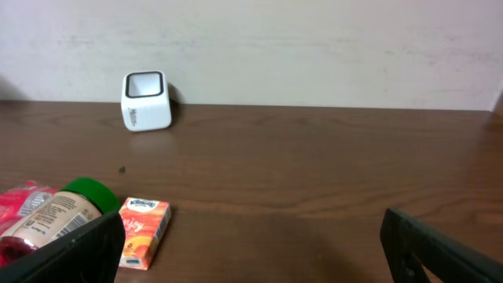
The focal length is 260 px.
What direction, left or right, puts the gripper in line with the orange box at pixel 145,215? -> left
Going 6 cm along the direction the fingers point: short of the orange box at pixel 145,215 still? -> yep
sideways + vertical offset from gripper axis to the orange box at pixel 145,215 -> 11.5 cm to the left and 11.9 cm down
